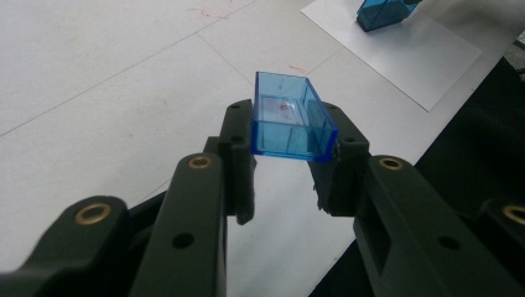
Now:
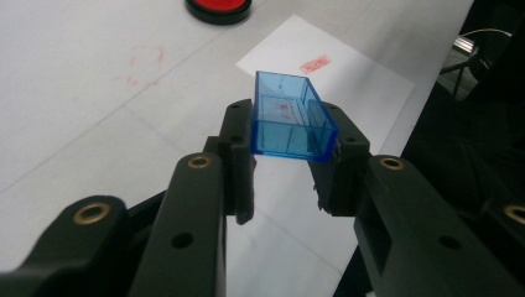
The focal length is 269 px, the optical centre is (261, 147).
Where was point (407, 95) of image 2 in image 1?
[471, 62]
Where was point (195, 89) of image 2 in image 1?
[260, 28]
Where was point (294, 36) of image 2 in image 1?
out of view
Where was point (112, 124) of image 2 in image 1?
[186, 46]
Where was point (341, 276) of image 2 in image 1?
hidden
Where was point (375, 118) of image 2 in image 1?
[433, 77]
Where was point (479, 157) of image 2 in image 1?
out of view
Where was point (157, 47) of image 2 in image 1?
out of view
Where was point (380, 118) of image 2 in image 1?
[438, 78]
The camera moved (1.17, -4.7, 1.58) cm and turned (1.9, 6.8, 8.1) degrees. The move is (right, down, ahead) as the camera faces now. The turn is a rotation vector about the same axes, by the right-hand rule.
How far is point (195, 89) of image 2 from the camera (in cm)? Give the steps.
Match in image 1: (260, 28)
Lens distortion: small
Corrected for the turn = (260, 28) rotated by (-1.9, -6.8, -8.1) degrees = (212, 41)
Shift in y = 41 - 89 = -48 px
Pixels from centre = 41 - 147 = -106 px
Depth = (focal length * move down - pixels from centre * move ahead) / shift = (269 * (-4.7) - (-106) * 1.58) / (-48) = (-1264.3 - (-167.48)) / (-48) = -1096.82 / (-48) = 22.9 cm
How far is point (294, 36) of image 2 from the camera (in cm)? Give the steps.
Match in image 1: out of view, so can't triangulate
Estimated depth ~ 27.4 cm
